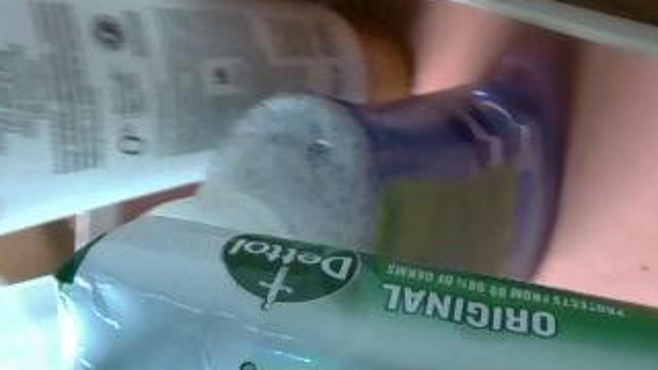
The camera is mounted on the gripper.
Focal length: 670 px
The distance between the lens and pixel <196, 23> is 0.172 m.
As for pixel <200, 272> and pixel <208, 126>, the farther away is pixel <208, 126>.
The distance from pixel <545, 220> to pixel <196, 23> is 0.118 m.
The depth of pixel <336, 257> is 0.079 m.
